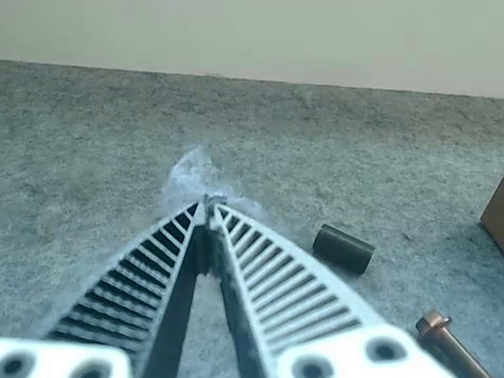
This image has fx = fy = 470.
So how far away from us is the small dark cylinder in this picture? Use a full sentence.
Answer: Looking through the camera, the small dark cylinder is about 29.0 cm away.
Length of the small dark cylinder? Use a full sentence.
Answer: The length of the small dark cylinder is about 3.3 cm.
Does the small dark cylinder measure less than 0.8 cm from side to side?
Answer: No.
Estimate how far the small dark cylinder at pixel [335, 245] lies from the copper bolt at pixel [433, 333] in the physical scene. Use a full sentence.
Answer: A string stretched from the copper bolt at pixel [433, 333] to the small dark cylinder at pixel [335, 245] would measure 6.9 cm.
